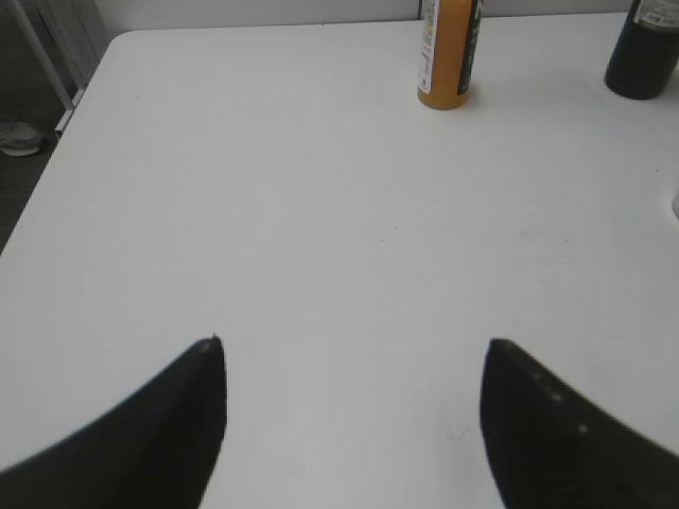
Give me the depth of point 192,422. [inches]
About 3.9 inches.
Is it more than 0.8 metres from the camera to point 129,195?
No.
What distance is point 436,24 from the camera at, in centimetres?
About 47.2 centimetres.
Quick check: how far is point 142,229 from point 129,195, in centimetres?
About 4.6 centimetres.
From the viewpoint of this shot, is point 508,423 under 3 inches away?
No.
